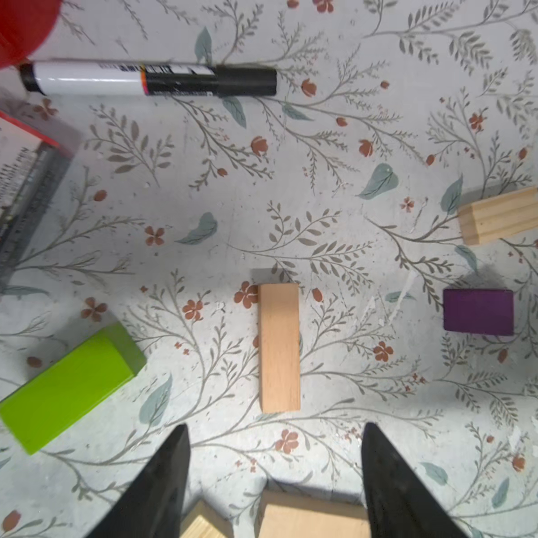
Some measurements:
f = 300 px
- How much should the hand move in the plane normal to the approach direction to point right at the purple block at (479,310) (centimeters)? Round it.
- right: 15 centimeters and down: 3 centimeters
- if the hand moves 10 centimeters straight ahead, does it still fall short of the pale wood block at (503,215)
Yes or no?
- yes
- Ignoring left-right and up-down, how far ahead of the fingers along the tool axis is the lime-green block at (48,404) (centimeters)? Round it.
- 5 centimeters
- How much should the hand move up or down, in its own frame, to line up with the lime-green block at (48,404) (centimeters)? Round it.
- down: 4 centimeters
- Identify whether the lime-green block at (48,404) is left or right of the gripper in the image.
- left
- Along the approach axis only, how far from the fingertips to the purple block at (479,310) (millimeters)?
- 116 millimeters
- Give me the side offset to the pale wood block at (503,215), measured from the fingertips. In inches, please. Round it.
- right: 7 inches
